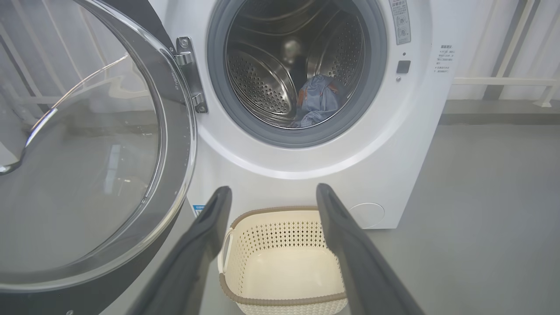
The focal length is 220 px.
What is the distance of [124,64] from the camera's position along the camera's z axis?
237 millimetres

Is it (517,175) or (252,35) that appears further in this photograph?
(517,175)

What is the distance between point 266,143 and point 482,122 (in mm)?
1420

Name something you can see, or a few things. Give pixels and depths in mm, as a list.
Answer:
- metal hinge (191, 74): 379 mm

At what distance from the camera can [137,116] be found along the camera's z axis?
0.268 meters

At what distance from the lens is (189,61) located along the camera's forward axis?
14.34 inches

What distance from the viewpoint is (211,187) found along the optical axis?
51.1 centimetres

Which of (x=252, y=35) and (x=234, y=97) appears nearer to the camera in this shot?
(x=234, y=97)

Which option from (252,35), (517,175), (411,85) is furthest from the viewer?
(517,175)

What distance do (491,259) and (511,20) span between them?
124.9 centimetres

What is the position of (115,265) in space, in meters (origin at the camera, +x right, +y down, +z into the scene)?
(-0.140, 0.097, 0.173)

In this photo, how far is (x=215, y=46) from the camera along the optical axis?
1.185 feet

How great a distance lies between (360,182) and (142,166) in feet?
1.425

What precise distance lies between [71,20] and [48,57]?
4.1 cm

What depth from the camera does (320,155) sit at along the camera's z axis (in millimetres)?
481

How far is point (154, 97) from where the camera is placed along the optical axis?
28.6 centimetres

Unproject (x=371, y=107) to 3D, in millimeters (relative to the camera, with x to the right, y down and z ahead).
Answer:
(180, -88, 420)

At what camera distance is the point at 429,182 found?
2.566ft
